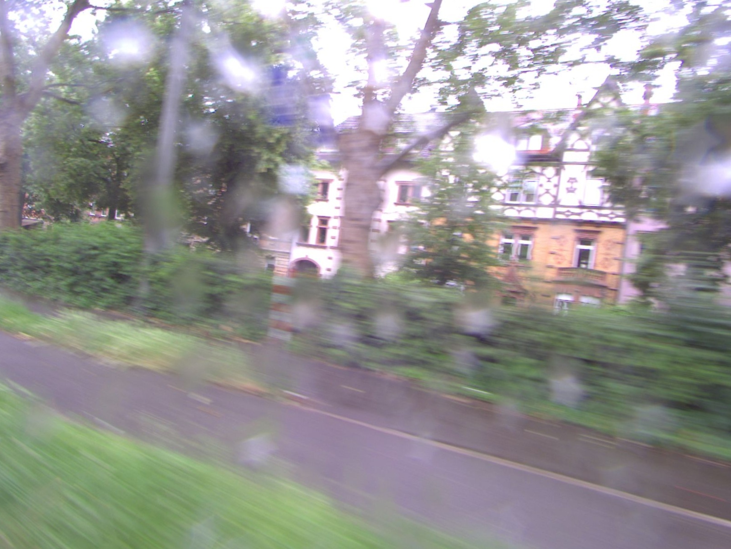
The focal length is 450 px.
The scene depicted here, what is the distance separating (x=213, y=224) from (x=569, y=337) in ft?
66.4

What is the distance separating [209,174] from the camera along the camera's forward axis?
22.2 metres

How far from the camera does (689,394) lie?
4.99 metres

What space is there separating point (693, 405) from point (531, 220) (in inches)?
1011

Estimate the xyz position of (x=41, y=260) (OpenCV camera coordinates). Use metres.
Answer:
(-8.62, -0.37, 11.72)

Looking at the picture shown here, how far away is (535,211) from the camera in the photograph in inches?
1165

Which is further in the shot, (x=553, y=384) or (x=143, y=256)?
(x=143, y=256)

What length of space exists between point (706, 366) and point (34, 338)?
866cm

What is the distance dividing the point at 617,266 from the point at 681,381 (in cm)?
2519

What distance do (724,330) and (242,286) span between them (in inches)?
280

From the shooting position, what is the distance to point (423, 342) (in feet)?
21.7

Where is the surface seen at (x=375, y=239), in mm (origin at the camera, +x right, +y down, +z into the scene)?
(159, -574, 7780)

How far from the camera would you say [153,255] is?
971cm

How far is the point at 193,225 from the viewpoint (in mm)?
23011

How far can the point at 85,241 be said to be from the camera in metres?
10.6

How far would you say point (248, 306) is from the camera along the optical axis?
850 centimetres

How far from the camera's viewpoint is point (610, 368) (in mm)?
5645

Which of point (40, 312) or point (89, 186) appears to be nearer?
point (40, 312)

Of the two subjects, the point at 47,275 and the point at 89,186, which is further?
the point at 89,186

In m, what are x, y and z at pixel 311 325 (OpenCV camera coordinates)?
(-0.97, 0.87, 7.99)

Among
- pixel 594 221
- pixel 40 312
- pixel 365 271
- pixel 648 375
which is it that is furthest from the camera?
pixel 594 221

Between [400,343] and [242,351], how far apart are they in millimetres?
2612

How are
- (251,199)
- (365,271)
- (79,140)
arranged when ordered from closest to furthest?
(365,271) → (251,199) → (79,140)
